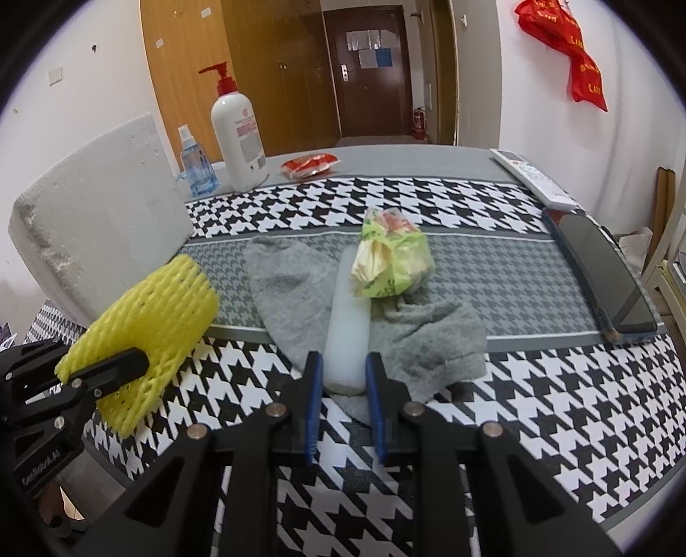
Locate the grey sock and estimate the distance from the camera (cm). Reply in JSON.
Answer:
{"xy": [299, 295], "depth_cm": 16.6}

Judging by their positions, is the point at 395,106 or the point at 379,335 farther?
the point at 395,106

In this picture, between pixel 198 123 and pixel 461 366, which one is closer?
pixel 461 366

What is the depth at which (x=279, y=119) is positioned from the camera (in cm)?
149.3

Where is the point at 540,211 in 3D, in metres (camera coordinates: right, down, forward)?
(0.219, -0.090, 0.222)

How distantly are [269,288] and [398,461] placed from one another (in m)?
0.129

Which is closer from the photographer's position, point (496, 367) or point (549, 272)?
point (496, 367)

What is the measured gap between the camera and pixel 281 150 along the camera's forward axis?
1.600 m

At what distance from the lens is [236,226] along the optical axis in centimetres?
26.7

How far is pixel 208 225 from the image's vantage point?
0.283 meters

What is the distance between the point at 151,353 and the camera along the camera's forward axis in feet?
0.390

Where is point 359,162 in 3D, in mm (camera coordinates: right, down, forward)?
(24, -190, 352)

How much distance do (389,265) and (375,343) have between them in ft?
0.141

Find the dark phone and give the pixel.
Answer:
(600, 274)

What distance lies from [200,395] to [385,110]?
3852mm

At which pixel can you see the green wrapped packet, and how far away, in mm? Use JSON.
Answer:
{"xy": [392, 261], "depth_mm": 143}

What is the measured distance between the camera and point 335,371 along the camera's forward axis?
0.399 feet

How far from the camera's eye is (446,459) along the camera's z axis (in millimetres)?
56

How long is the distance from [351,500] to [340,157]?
419mm

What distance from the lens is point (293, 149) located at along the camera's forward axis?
5.867ft

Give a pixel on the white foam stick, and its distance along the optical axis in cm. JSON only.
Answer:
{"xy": [348, 317], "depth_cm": 14.1}
